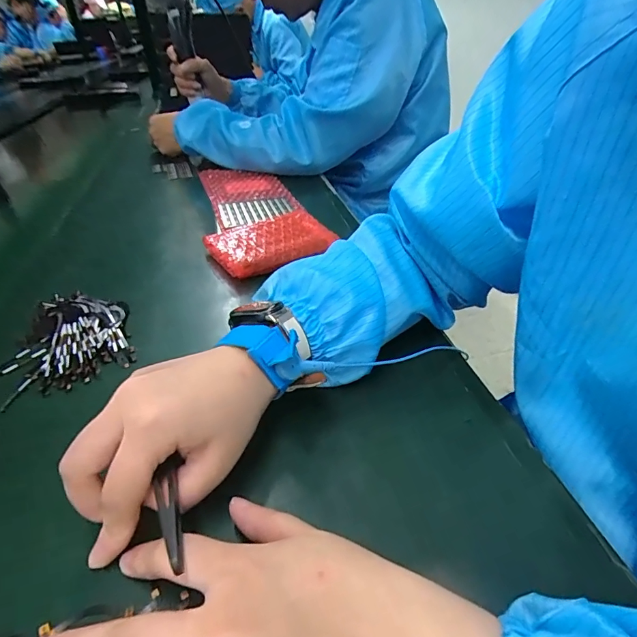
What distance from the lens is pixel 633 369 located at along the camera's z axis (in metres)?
0.205

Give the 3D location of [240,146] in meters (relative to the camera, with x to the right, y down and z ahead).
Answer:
(-0.130, -0.285, 0.687)

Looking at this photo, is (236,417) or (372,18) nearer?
(236,417)

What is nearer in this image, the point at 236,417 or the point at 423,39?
the point at 236,417

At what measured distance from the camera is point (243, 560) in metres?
0.171

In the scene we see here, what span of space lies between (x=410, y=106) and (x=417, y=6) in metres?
0.132

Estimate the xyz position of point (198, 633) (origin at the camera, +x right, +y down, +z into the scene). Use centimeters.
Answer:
(-4.3, 11.4, 14.9)

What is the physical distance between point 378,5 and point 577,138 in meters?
0.534

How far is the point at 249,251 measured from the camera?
0.435 metres

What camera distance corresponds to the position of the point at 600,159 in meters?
0.189

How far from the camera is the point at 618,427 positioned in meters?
0.230

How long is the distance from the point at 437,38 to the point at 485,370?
3.341ft

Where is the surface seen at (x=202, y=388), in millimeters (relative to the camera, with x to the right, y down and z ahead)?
(-63, 38, 224)

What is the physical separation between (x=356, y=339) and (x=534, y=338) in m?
0.108

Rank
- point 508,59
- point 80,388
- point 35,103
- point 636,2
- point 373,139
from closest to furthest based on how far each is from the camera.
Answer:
point 636,2, point 508,59, point 80,388, point 373,139, point 35,103

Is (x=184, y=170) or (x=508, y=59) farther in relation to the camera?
(x=184, y=170)

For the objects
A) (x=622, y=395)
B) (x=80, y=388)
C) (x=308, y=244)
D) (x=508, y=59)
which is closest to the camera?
(x=622, y=395)

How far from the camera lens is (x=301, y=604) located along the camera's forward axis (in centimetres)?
14.9

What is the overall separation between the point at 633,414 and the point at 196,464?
22.5 cm

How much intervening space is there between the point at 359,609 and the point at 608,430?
0.601 ft

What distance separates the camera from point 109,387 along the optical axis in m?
0.301

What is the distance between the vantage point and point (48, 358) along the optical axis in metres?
0.316

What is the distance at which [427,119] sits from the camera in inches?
27.88
